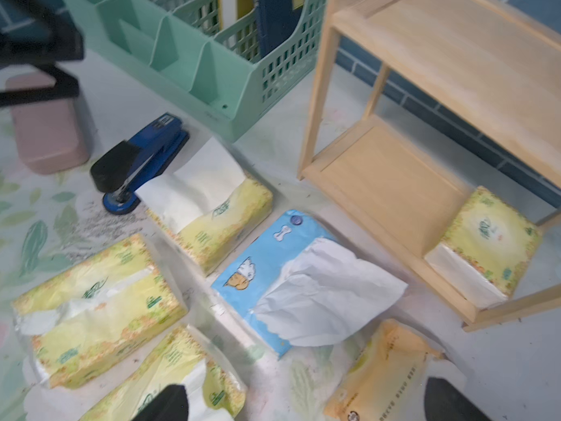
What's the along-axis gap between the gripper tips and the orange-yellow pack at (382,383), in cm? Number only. 12.7
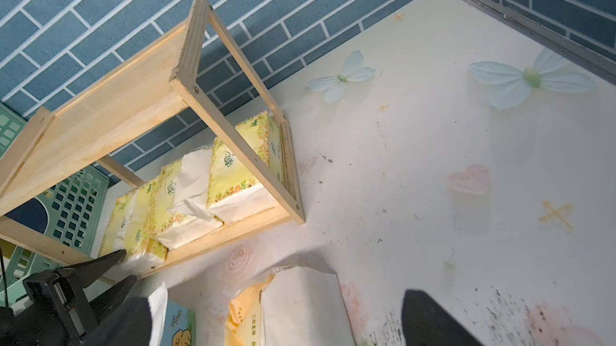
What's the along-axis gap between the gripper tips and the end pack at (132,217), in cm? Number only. 28.5
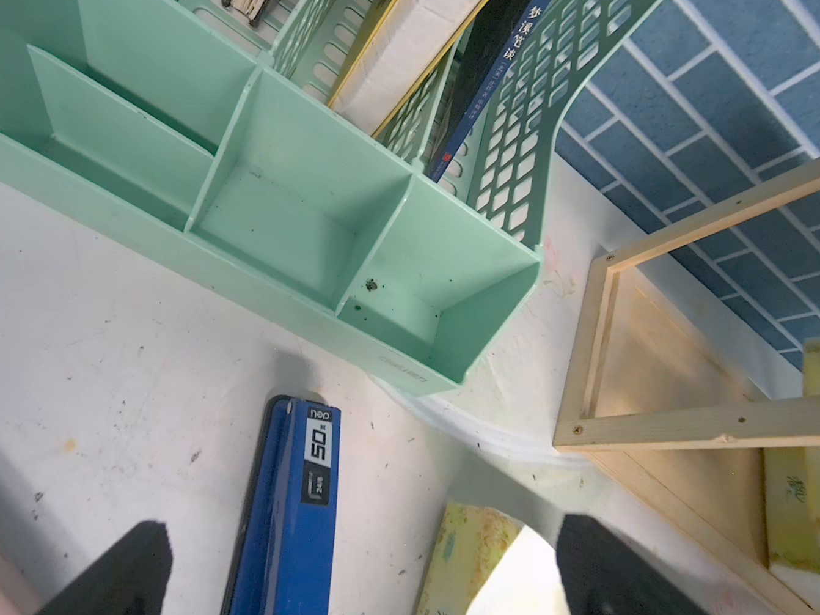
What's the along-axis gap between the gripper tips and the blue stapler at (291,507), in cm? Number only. 5.3
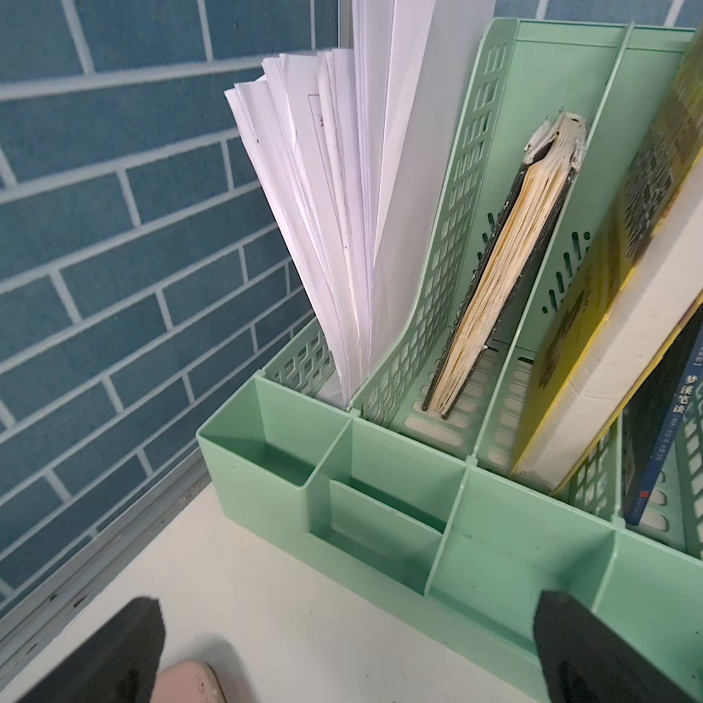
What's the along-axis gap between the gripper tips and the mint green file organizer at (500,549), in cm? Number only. 12.1
